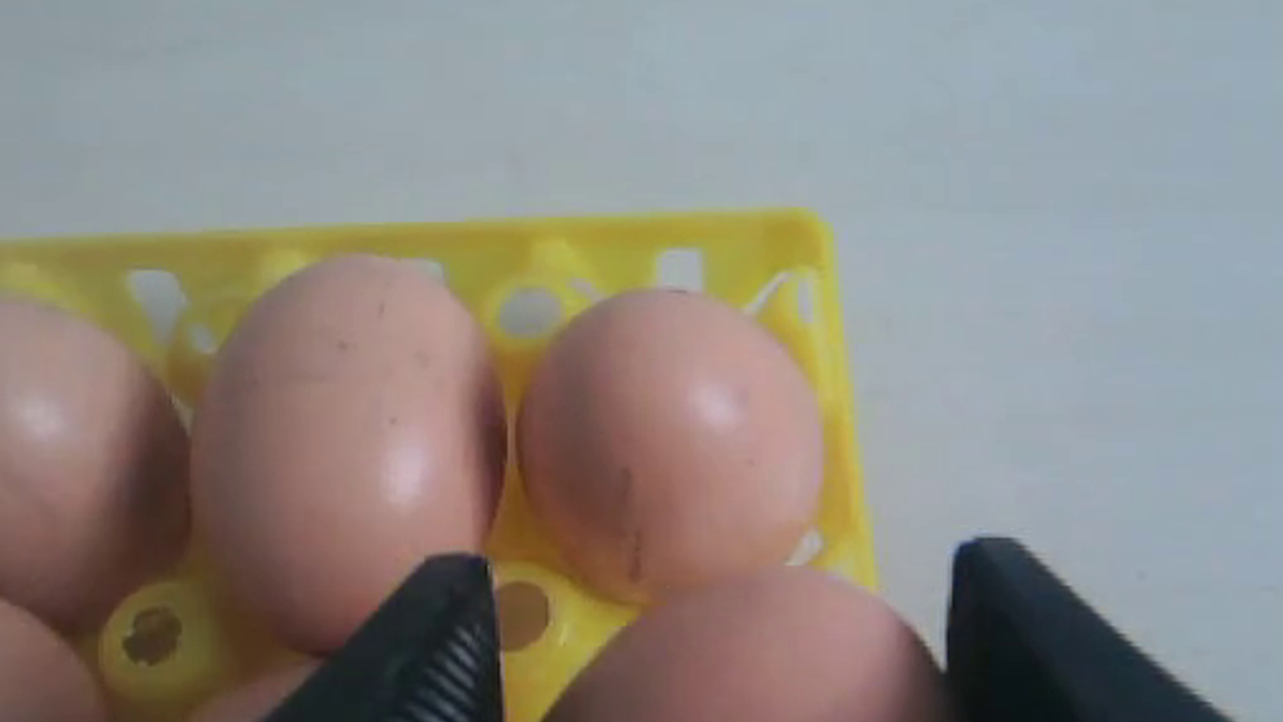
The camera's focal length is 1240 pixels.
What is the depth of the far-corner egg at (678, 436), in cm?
16.8
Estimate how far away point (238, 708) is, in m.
0.141
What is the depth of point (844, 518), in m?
0.180
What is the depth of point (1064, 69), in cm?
27.9
